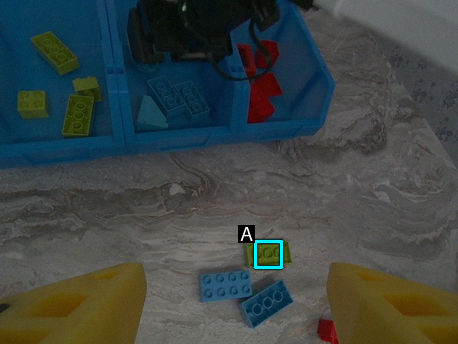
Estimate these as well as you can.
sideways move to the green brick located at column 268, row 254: 1.8 in to the right.
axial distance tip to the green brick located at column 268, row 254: 9.3 in.
